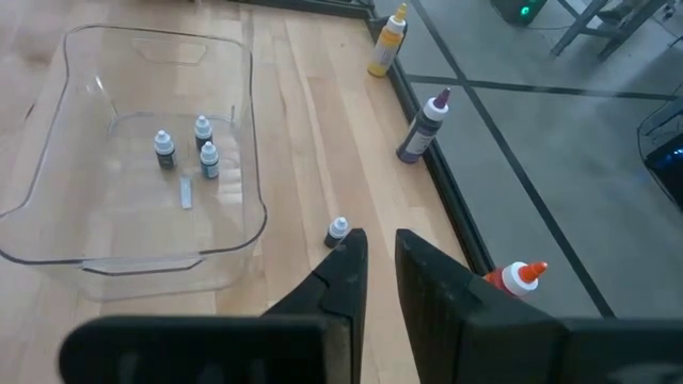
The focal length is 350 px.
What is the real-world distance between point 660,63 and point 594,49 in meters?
0.727

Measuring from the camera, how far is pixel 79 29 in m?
0.325

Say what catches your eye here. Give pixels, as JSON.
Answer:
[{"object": "loose bottle", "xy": [338, 228]}]

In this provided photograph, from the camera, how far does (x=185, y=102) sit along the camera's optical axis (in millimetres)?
449

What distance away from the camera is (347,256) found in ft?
0.265

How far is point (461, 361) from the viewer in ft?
0.198

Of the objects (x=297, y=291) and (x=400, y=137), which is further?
(x=400, y=137)

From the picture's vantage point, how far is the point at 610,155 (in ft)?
7.253

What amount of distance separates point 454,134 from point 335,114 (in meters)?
1.553

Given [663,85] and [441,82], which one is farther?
[663,85]

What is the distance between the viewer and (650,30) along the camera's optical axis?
3550 millimetres

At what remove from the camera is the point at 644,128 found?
248.8 cm

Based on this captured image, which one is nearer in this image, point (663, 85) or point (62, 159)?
point (62, 159)

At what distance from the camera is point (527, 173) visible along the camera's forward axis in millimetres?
1890

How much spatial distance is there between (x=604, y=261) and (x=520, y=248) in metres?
0.498

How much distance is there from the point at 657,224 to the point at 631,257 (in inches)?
16.27

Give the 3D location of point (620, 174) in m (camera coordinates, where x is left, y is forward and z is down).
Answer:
(-1.754, 2.122, -0.104)

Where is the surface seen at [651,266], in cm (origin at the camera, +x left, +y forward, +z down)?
(-162.1, 176.7, 38.9)
